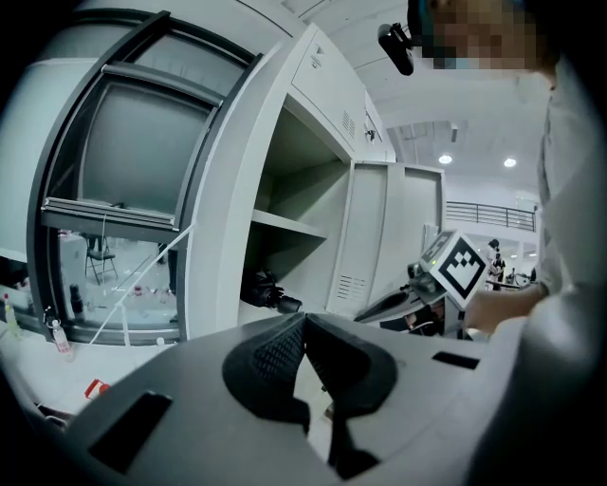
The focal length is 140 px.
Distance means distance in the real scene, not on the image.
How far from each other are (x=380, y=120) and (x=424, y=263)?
0.815 metres

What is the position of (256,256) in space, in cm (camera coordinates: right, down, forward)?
(-21.5, 6.5, 62.8)

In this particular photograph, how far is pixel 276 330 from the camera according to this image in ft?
0.244

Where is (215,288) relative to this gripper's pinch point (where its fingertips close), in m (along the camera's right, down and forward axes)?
(-0.119, 0.004, 0.050)

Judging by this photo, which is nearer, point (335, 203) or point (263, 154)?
point (263, 154)

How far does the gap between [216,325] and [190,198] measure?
71.0cm

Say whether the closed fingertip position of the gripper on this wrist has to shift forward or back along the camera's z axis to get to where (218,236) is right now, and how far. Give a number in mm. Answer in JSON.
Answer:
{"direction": "forward", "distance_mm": 64}

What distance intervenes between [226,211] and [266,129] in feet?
0.427

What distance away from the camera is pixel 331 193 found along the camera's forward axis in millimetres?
417

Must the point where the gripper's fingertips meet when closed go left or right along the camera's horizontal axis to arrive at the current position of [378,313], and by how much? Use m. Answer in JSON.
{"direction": "right", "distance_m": 0.099}

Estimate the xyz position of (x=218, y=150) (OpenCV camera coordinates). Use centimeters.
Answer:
(-25.8, -27.9, 35.2)

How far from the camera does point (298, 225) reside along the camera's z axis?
0.310 m

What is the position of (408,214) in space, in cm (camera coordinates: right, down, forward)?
(26.0, -6.9, 30.8)

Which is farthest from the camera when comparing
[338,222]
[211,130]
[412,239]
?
[211,130]

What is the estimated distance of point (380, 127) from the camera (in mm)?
551

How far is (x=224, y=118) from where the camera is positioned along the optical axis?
604 mm

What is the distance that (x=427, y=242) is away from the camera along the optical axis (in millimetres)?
285

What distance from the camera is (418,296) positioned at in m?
0.148

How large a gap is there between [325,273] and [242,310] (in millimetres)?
236

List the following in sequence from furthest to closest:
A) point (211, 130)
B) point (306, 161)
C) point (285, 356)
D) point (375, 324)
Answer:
1. point (211, 130)
2. point (306, 161)
3. point (375, 324)
4. point (285, 356)

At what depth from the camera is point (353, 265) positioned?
353 millimetres

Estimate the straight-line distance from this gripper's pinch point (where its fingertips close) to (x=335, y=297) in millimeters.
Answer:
283

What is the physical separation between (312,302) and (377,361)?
15.13 inches

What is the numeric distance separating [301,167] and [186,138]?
0.708 m

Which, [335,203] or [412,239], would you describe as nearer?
[412,239]

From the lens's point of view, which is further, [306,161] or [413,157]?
[413,157]

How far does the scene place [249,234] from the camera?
59.5 cm
